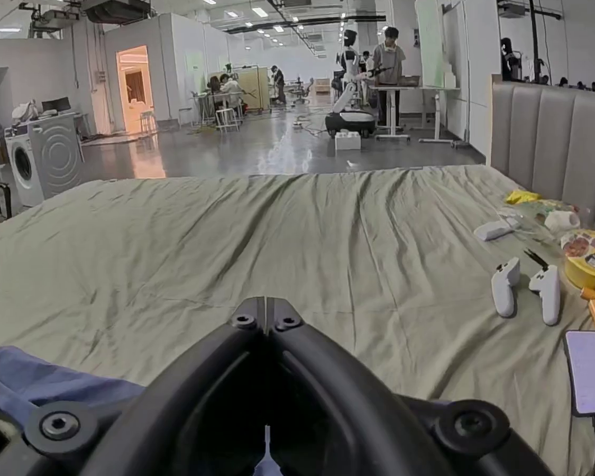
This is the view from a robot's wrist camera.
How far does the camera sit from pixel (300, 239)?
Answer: 0.72 m
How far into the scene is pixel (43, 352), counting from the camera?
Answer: 0.38 m
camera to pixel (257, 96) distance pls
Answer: 6.71 m
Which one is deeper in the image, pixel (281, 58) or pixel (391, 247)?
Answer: pixel (281, 58)
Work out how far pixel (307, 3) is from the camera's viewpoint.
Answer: 6.02 m
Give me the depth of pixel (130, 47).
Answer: 5.69 m
